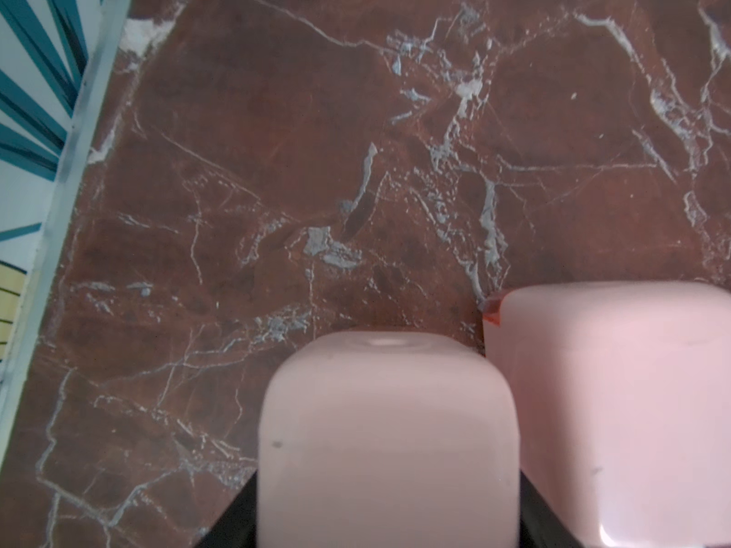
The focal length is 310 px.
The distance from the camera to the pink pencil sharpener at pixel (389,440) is 58 millimetres.
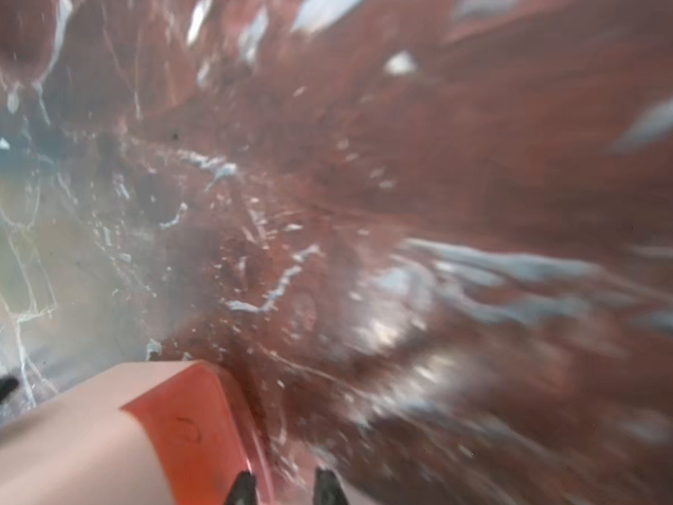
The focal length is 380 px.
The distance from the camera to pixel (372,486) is 95 millimetres.
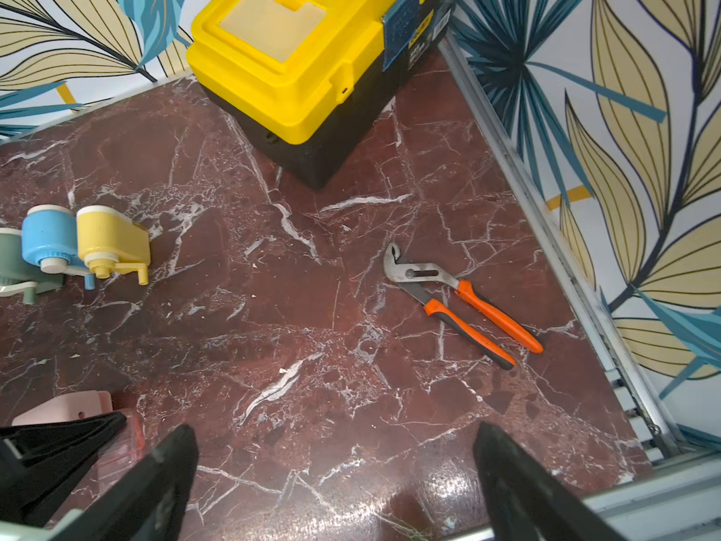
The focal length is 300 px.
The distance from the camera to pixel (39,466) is 181 millimetres.
